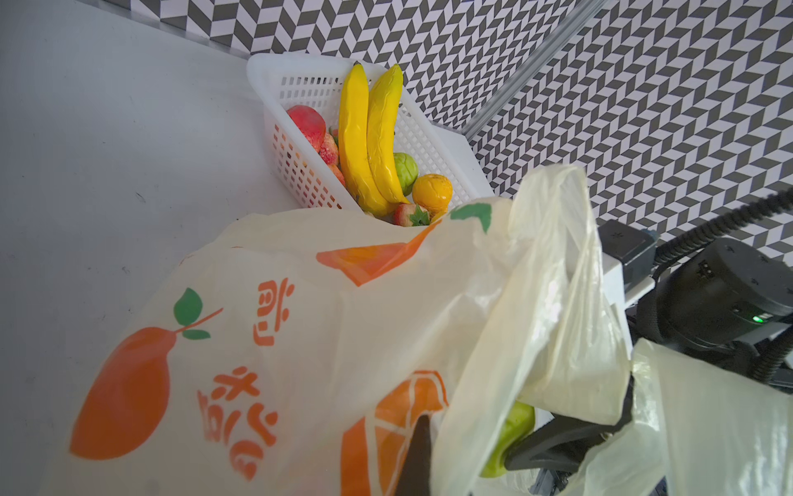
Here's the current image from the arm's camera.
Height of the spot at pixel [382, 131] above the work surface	0.10 metres
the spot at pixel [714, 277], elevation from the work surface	0.30 metres
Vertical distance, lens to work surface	0.30 metres
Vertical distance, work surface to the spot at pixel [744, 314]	0.31 metres
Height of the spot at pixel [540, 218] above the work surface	0.28 metres
